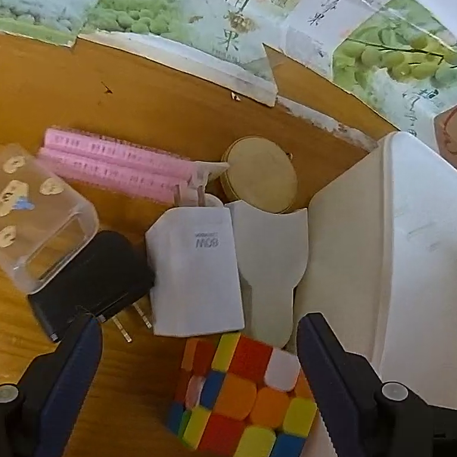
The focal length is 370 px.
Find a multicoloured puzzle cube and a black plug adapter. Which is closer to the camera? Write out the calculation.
Multicoloured puzzle cube: at (243, 400), depth ≈ 14.2 cm
Black plug adapter: at (94, 283), depth ≈ 16.4 cm
Compare the depths: 14.2 < 16.4
Closer to the camera: multicoloured puzzle cube
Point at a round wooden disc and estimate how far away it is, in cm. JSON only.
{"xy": [261, 182], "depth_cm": 22.0}
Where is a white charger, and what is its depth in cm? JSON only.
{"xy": [195, 269], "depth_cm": 15.2}
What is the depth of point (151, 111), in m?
0.23
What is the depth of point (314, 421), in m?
0.15
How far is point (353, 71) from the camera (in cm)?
31.2
